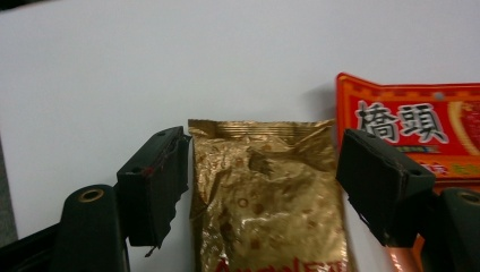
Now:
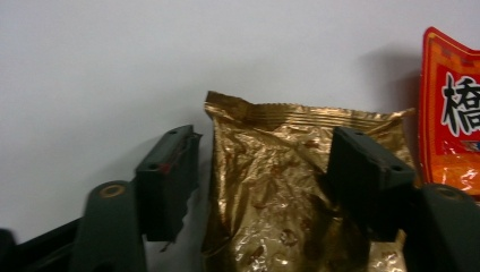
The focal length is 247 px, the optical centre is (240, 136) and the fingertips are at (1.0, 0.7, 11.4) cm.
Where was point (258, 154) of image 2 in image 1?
[226, 155]
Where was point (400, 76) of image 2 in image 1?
[332, 104]
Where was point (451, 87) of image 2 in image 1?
[363, 110]
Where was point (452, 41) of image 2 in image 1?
[362, 80]
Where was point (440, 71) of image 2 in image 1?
[353, 100]
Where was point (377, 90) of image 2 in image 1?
[317, 114]
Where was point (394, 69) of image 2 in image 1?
[328, 100]
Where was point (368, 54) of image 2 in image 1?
[310, 91]
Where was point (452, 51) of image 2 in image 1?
[363, 87]
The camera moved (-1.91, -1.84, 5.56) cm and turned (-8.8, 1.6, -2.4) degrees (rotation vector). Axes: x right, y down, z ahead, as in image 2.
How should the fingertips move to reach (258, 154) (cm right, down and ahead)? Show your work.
In image 1: (226, 155)
Lens distortion: small
With the camera's turn undone = (226, 155) rotated by (8.8, -1.6, 2.4) degrees = (219, 116)
Shift in x = 219 − 258 = -39 px
Pixels from centre = 219 − 240 = -21 px
Depth = (focal length × move right − pixels from centre × move ahead) ÷ shift = (247 × (-1.91) − (-21) × 5.56) ÷ (-39) = (-471.77 − (-116.76)) ÷ (-39) = -355.01 ÷ (-39) = 9.1 cm
Right of the camera = (x − centre x) × depth ÷ focal length = (258 − 240) × 9.1 ÷ 247 = 0.7 cm
Down from the camera = (y − centre y) × depth ÷ focal length = (154 − 136) × 9.1 ÷ 247 = 0.7 cm
Offset = (right, down, depth) − fingertips = (0.7, 0.7, 9.1) − (1.0, 0.7, 11.4) = (-0.3, 0.0, -2.3) cm
If I closed now, would that point be between the fingertips? yes
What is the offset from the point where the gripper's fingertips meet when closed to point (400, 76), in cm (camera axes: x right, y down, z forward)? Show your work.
In image 1: (332, 104)
Lens distortion: small
With the camera's turn undone = (332, 104) rotated by (8.8, -1.6, 2.4) degrees = (329, 69)
Shift in x = 329 − 400 = -71 px
Pixels from centre = 329 − 240 = 89 px
Depth = (focal length × move right − pixels from centre × move ahead) ÷ shift = (247 × (-1.91) − 89 × 5.56) ÷ (-71) = (-471.77 − 494.84) ÷ (-71) = -966.61 ÷ (-71) = 13.6 cm
Right of the camera = (x − centre x) × depth ÷ focal length = (400 − 240) × 13.6 ÷ 247 = 8.8 cm
Down from the camera = (y − centre y) × depth ÷ focal length = (76 − 136) × 13.6 ÷ 247 = -3.3 cm
Offset = (right, down, depth) − fingertips = (8.8, -3.3, 13.6) − (1.0, 0.7, 11.4) = (7.8, -4.0, 2.2) cm
If I closed now, would that point be between the fingertips? no
